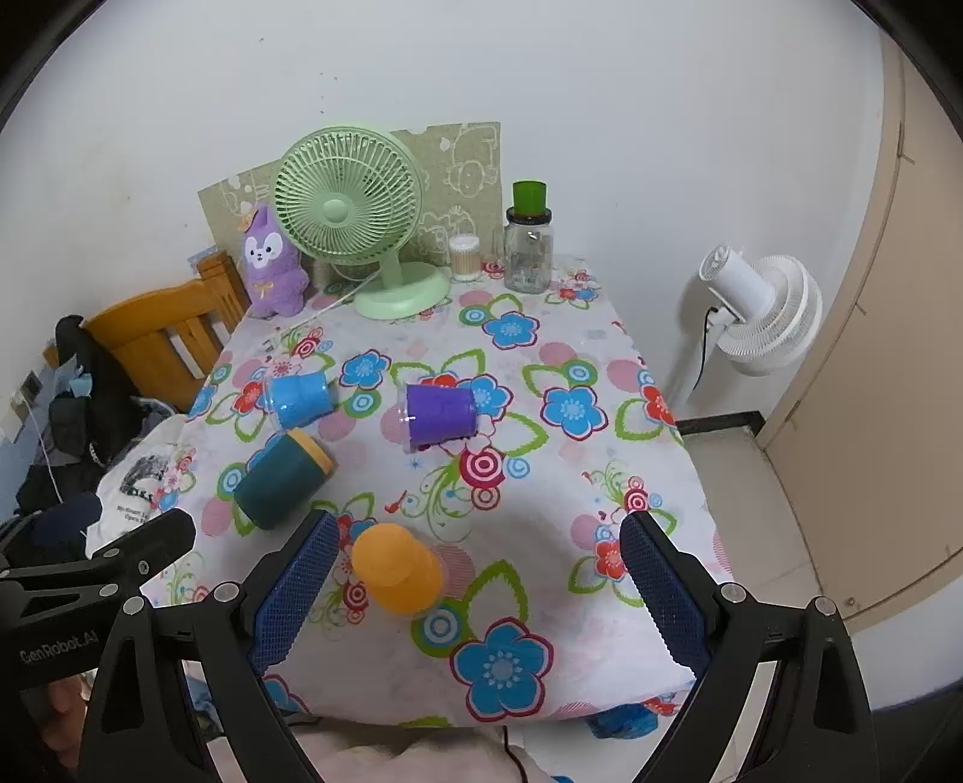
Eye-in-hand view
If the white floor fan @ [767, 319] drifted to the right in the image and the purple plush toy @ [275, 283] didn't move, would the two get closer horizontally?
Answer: no
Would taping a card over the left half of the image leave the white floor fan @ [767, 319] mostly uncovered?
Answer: yes
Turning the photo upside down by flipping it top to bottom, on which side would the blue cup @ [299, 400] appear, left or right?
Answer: left
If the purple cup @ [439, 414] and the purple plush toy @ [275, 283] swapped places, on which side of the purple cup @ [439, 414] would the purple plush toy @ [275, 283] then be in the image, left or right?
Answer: right
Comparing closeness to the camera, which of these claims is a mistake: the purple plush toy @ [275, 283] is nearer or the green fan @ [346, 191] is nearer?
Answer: the purple plush toy is nearer
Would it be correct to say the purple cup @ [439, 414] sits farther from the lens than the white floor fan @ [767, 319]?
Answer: no
